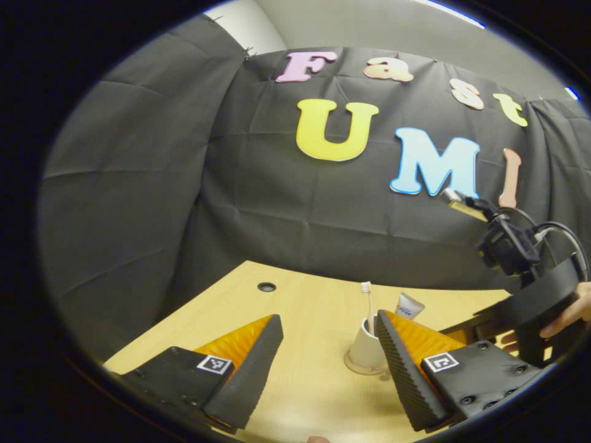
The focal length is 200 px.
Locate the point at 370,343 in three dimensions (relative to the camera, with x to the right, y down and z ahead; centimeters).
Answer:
(11.7, 23.4, 25.4)

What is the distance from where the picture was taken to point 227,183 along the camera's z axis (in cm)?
95.2

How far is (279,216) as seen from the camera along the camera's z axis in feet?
2.901

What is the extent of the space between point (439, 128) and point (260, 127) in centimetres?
88.3

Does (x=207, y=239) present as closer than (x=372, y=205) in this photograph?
No

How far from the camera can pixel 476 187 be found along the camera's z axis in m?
0.620

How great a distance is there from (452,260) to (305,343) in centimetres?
78.1

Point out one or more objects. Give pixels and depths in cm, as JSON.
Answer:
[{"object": "coaster", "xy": [364, 370], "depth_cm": 25.8}]

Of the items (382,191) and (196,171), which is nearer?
(382,191)

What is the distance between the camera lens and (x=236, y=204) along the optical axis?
3.089 ft

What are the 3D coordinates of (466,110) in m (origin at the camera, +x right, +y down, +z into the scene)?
(0.858, -0.706, 0.579)

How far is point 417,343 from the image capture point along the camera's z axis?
75mm

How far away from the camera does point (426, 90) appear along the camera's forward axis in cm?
64.2

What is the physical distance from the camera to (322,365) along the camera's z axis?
0.280 meters

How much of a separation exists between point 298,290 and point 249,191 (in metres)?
0.572

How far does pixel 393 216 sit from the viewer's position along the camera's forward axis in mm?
754

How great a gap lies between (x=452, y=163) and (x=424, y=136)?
0.195 m
